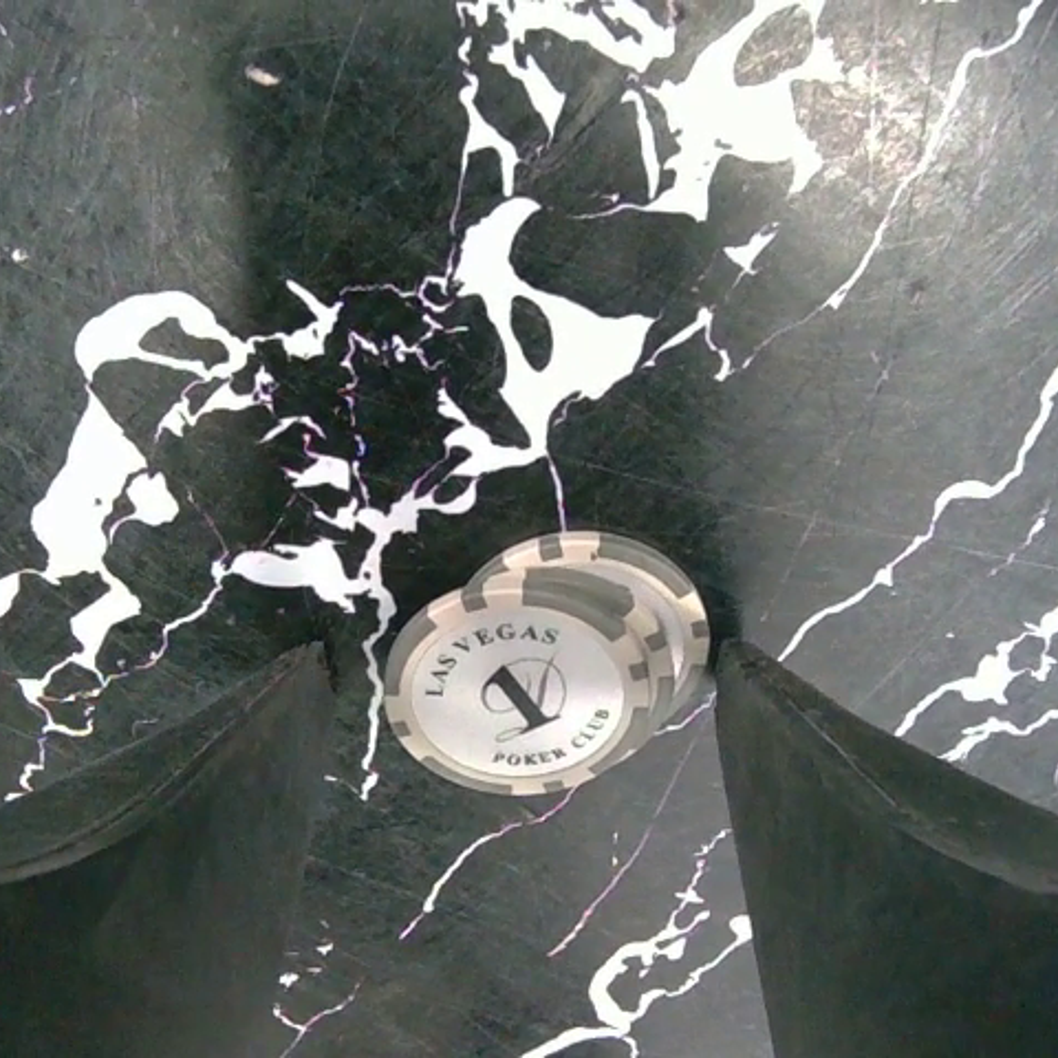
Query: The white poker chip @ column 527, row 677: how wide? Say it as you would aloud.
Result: four centimetres
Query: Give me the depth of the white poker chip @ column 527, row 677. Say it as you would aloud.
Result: fourteen centimetres
